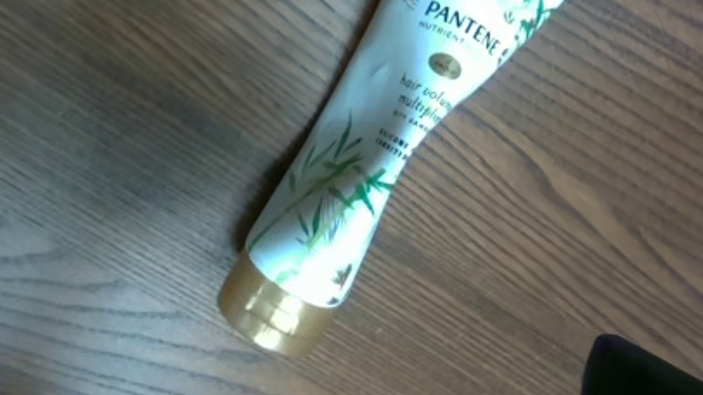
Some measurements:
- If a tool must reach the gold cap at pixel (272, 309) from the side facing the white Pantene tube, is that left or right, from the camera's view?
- right
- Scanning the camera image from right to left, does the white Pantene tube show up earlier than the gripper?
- yes
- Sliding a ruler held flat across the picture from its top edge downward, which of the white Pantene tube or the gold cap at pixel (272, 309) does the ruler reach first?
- the white Pantene tube
